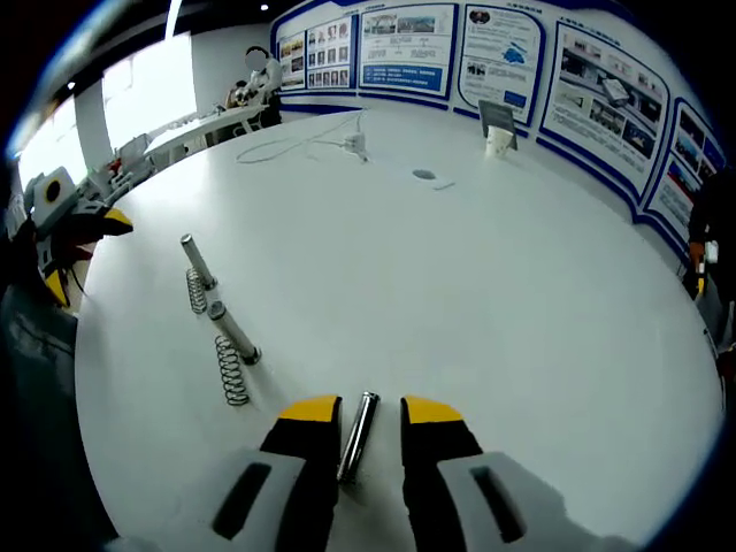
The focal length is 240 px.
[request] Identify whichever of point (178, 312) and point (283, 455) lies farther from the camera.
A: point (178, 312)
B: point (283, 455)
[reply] A
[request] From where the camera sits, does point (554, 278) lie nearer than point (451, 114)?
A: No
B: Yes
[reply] B
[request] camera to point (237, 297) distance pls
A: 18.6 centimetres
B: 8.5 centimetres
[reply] A
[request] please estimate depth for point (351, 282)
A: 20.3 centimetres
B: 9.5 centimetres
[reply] A
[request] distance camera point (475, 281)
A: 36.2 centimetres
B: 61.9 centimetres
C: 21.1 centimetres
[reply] C
